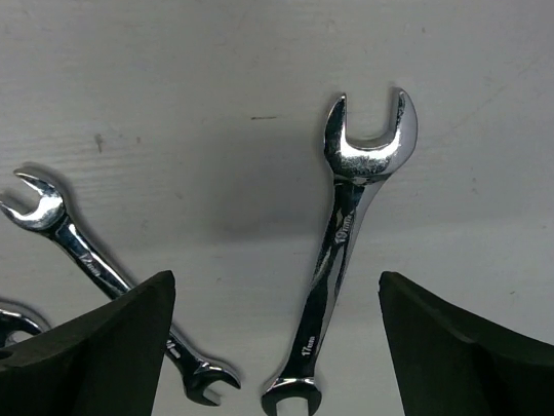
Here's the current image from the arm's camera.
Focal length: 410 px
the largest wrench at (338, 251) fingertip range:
5 centimetres
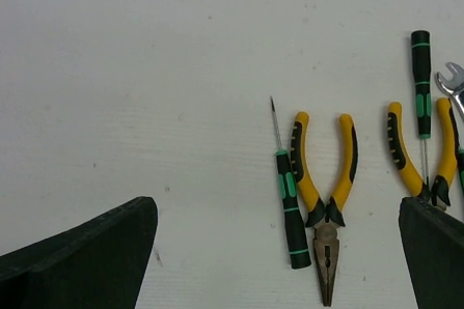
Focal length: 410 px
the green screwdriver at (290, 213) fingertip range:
18 centimetres
